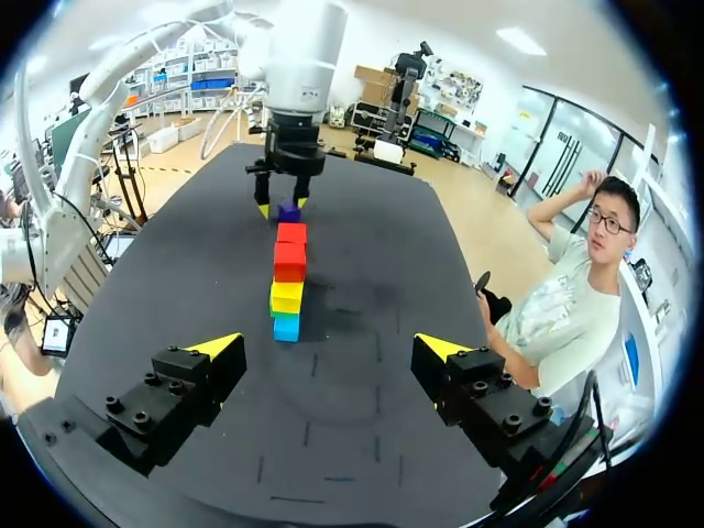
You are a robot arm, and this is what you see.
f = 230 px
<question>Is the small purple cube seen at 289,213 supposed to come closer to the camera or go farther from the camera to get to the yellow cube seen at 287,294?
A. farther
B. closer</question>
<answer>B.</answer>
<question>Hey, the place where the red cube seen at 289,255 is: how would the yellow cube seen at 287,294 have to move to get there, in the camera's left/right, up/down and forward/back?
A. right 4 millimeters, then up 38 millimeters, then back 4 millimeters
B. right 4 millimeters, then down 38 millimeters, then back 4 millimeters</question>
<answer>A.</answer>
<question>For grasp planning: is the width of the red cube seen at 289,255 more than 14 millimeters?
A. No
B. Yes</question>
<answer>B.</answer>
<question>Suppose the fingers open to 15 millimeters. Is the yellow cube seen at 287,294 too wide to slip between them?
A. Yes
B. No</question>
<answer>A.</answer>
